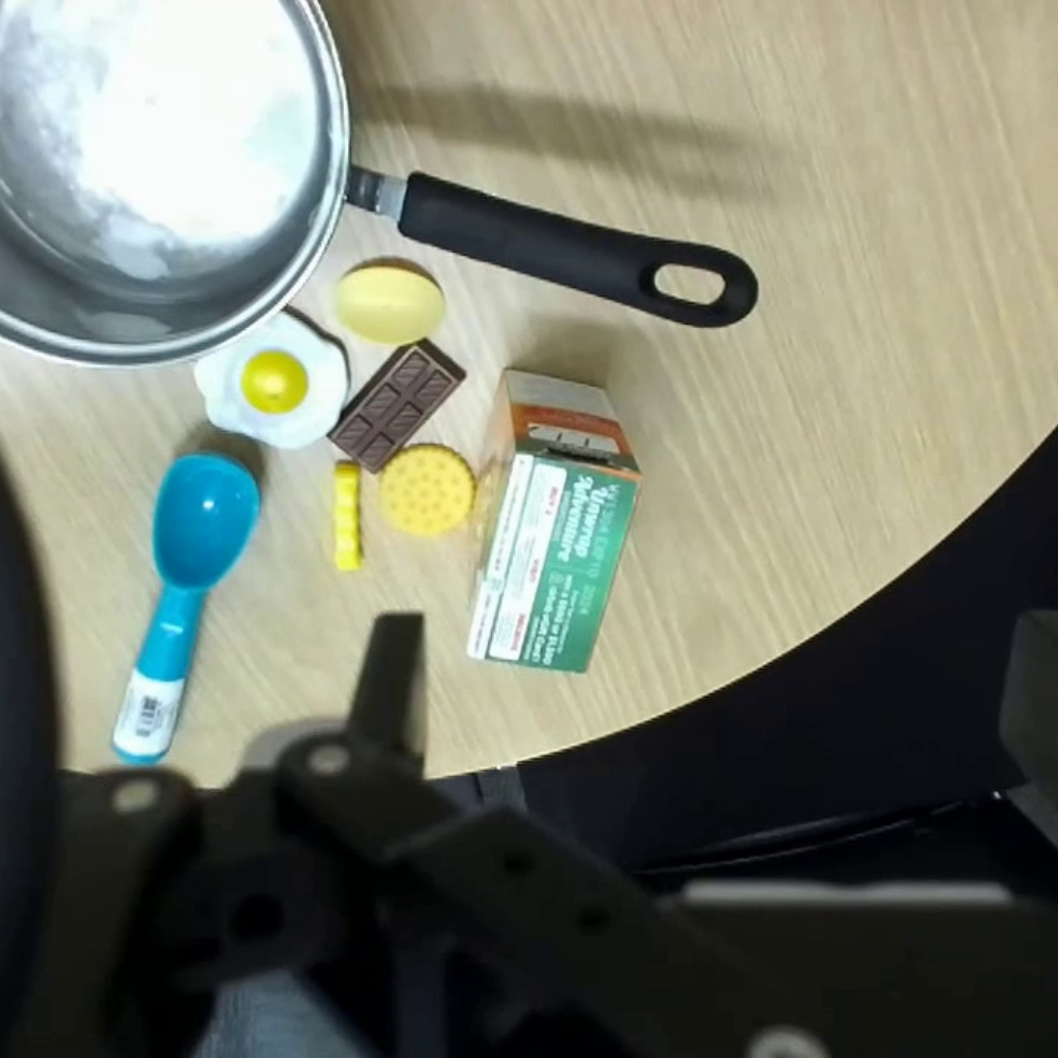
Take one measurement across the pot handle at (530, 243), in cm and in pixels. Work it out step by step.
Real size ≈ 13.1 cm
Edges: (397, 210), (755, 300)
Size in the image = sqrt((755 - 397)^2 + (300 - 210)^2) = 369 px
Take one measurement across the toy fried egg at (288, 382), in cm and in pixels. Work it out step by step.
Real size ≈ 7.0 cm
Edges: (213, 425), (342, 352)
Size in the image = sqrt((342 - 213)^2 + (425 - 352)^2) = 148 px
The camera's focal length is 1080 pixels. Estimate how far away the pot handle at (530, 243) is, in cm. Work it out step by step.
Distance = focal length * real size / size in the image = 1080 * 13.1 / 369 = 38.3 cm
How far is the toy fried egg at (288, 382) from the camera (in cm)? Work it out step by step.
Distance = focal length * real size / size in the image = 1080 * 7.0 / 148 = 51.1 cm
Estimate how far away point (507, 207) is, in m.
0.371
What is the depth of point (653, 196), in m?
0.486
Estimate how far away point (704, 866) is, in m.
0.955
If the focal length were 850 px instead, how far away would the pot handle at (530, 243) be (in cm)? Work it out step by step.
Distance = focal length * real size / size in the image = 850 * 13.1 / 369 = 30.2 cm
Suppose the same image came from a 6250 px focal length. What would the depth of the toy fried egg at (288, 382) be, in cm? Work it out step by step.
Distance = focal length * real size / size in the image = 6250 * 7.0 / 148 = 295.6 cm
